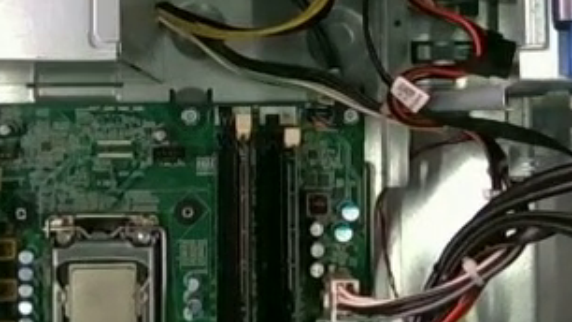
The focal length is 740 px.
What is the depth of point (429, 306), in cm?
28.6
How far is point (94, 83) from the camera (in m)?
0.342
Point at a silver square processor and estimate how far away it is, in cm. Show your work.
Location: (103, 306)
Edges: (66, 301), (137, 301)
Size in pixels = 137 - 66 = 71 px
Physical size ≈ 3.2 cm
Distance = focal length · physical size / size in pixels = 740 · 3.2 / 71 = 33.4 cm
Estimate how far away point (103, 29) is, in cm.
19.6
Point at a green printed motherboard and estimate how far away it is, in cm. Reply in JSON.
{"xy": [40, 276], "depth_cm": 33.3}
